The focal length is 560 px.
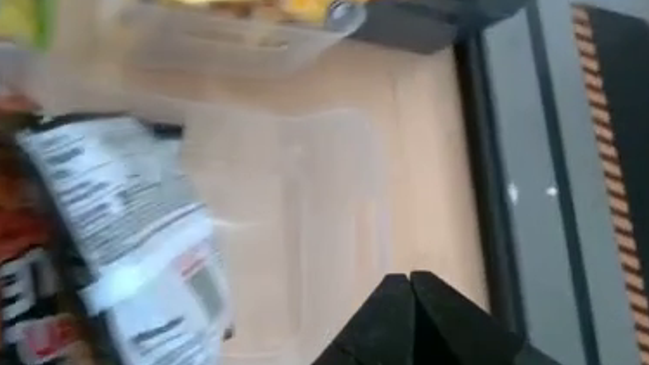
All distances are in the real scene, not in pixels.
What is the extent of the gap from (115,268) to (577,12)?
212.1cm

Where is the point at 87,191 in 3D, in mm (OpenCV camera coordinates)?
(-81, 3, 195)

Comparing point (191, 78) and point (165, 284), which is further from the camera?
point (191, 78)

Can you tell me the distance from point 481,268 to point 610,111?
176.4 cm

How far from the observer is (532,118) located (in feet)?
5.63

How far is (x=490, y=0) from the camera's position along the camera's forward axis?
0.41m

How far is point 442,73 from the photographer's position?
43.8 centimetres

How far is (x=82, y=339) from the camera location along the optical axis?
187 mm

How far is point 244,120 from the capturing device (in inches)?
13.89

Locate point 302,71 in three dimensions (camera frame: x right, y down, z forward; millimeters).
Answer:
(-15, -74, 380)

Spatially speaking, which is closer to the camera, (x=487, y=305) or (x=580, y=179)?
(x=487, y=305)

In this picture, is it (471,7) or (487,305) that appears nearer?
(471,7)

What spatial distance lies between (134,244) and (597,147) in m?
1.90

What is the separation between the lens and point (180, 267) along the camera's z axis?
0.23 m

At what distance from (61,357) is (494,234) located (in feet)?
1.01

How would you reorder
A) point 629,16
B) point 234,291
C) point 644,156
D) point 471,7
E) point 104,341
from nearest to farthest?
point 104,341, point 234,291, point 471,7, point 644,156, point 629,16

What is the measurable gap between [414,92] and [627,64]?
1956mm

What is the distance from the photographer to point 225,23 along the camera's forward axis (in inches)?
10.60

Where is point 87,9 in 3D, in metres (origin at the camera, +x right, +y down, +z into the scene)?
(-0.133, -0.097, 0.323)

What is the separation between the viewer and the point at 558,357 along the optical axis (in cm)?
152.7

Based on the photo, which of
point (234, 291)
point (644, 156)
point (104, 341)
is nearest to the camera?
point (104, 341)

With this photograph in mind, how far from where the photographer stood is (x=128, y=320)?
0.19 meters

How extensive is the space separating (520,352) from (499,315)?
0.35m
